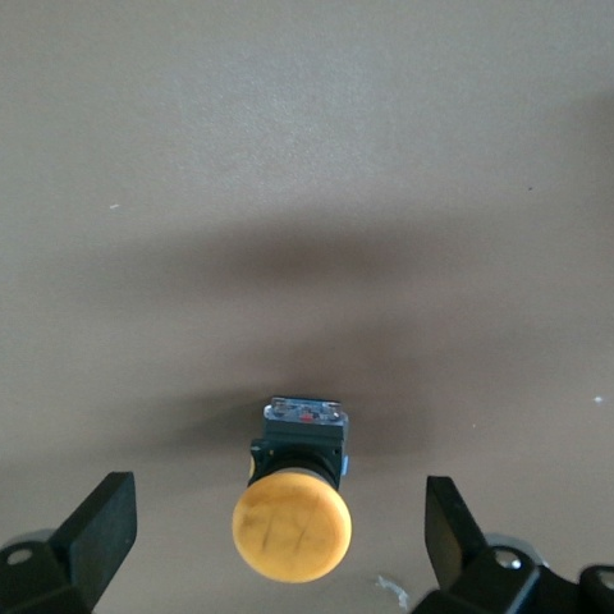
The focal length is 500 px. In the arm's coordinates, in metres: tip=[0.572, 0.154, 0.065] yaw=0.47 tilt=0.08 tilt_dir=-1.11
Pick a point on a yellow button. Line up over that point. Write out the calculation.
Yellow button: at (292, 527)
Going straight down, the gripper lands at: (285, 489)
Gap right in the image ≈ 0.003 m
Gap up in the image ≈ -0.008 m
Image right, in the arm's axes = (cos(yaw), sin(yaw)) = (cos(0.47), sin(0.47)) = (0.892, 0.453)
Image up, in the arm's axes = (-sin(yaw), cos(yaw)) = (-0.453, 0.892)
Move = gap right × image right + gap up × image up = 0.003 × (0.892, 0.453) + (-0.008) × (-0.453, 0.892) = (0.006, -0.006) m
Target = tip + move = (0.572, 0.154) + (0.006, -0.006) = (0.578, 0.148) m
Distance to move = √(0.006² + (-0.006)²) = 0.008 m
Lined up to begin with (within 0.02 m)? 0.008 < 0.02, so yes
